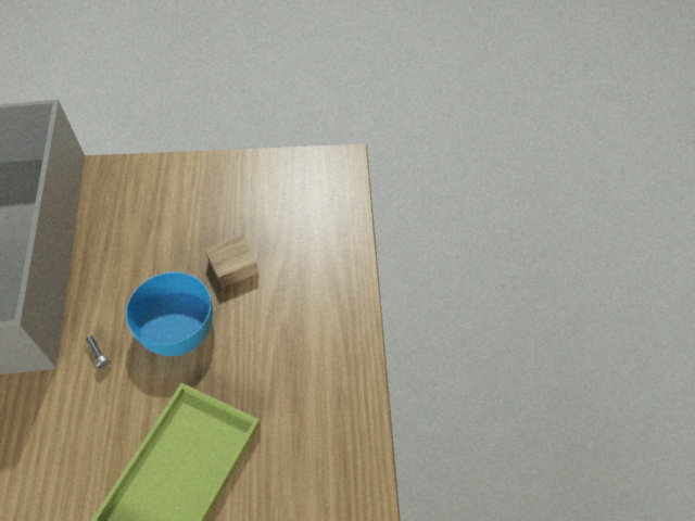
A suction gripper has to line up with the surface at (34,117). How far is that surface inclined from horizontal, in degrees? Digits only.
90

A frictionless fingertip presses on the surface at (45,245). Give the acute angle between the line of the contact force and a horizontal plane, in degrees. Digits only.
0

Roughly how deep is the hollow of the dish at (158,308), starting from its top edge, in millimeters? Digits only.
34

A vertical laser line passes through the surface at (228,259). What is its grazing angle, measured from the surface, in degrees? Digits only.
90

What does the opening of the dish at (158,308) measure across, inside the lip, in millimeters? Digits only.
85

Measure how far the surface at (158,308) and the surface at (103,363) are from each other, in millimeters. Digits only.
81

